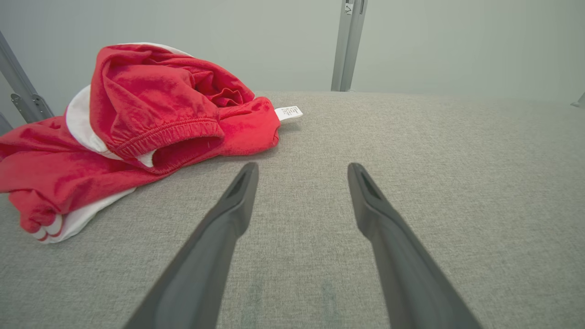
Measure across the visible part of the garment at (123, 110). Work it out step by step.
Real span ~ 12.0 cm
Edge pixels: (98, 52), (155, 181)
Apparent span = sqrt((155 - 98)**2 + (181 - 52)**2) = 141 px
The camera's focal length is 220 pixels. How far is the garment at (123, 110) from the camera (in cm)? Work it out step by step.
Depth = focal length * real span / apparent span = 220 * 12.0 / 141 = 18.7 cm
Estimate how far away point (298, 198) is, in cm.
20.6
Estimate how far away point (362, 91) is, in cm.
76.7
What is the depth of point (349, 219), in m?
0.191
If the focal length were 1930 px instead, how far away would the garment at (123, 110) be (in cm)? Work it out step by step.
Depth = focal length * real span / apparent span = 1930 * 12.0 / 141 = 164.3 cm
